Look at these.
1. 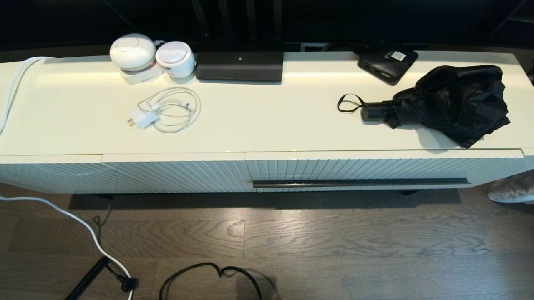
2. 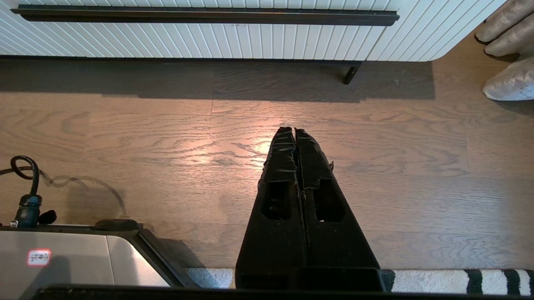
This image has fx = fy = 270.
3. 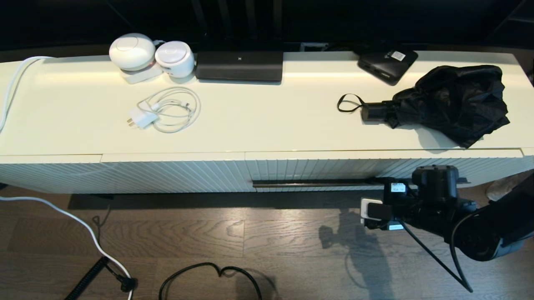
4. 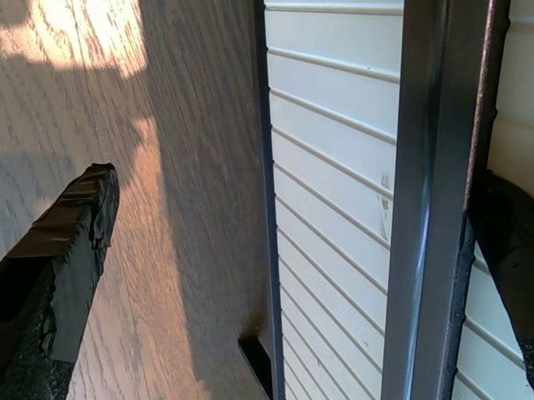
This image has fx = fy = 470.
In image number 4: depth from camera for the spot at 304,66 0.217 m.
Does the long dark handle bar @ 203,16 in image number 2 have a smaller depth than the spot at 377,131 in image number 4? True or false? False.
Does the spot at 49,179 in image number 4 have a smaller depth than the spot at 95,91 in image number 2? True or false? True.
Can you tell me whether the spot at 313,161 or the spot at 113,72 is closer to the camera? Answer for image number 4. The spot at 313,161.
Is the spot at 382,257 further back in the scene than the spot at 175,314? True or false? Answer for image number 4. False.
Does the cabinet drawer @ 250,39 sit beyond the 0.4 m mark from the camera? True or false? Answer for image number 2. True.
